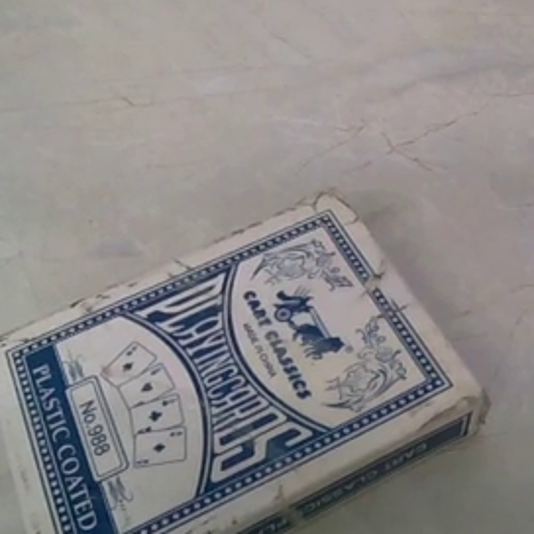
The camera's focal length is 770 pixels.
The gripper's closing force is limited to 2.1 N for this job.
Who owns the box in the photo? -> The photo can't show who owns the box, so I can't tell.
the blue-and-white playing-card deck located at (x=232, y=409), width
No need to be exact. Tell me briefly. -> That'd be about 9 cm.
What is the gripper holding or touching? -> No gripper is visible in the photo, so nothing can be seen being held or touched by it.
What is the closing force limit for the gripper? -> 2.1 N
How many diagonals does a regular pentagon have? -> A regular pentagon has five diagonals.
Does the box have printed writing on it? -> Yes, the box has printed writing on it.
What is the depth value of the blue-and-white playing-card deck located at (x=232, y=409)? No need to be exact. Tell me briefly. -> 16 cm.
